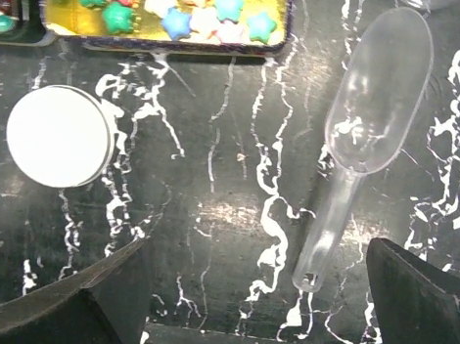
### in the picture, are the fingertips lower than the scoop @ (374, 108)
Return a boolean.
True

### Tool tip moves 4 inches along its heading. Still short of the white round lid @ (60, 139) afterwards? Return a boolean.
True

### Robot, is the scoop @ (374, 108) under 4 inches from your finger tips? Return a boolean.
False

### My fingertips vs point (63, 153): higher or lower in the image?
Lower

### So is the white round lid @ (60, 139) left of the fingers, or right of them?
Left

